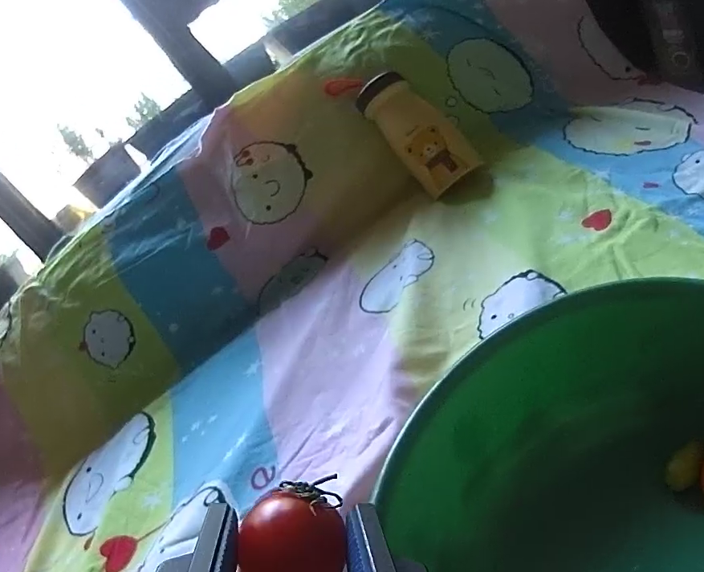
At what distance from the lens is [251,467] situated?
0.341 m

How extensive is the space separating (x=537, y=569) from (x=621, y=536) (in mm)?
43

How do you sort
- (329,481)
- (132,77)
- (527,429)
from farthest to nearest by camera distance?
(132,77) > (329,481) > (527,429)

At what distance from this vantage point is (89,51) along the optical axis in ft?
3.375

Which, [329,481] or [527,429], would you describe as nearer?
[527,429]

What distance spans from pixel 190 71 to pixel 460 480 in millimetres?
1139

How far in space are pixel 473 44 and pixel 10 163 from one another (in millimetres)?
1115

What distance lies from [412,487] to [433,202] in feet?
1.179

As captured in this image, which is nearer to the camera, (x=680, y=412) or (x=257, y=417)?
(x=680, y=412)

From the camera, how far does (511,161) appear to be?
49.1 centimetres

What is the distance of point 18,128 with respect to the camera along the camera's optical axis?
3.362ft

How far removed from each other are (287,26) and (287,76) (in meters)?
0.814

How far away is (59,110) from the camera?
1069mm

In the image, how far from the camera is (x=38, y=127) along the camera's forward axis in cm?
105.5

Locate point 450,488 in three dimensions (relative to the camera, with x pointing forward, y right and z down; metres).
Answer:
(0.208, 0.047, 0.089)

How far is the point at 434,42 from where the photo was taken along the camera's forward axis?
0.538 meters

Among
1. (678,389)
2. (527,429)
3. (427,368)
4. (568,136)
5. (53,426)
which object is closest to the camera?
(678,389)

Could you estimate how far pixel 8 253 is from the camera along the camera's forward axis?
108.6 centimetres

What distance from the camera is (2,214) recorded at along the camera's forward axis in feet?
3.231

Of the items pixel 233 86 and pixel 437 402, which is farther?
pixel 233 86

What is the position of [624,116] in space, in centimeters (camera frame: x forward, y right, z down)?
(46.7, 29.9, -20.1)

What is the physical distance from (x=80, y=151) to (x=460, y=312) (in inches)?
46.19

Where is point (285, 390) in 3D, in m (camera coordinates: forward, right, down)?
(0.387, -0.053, 0.083)
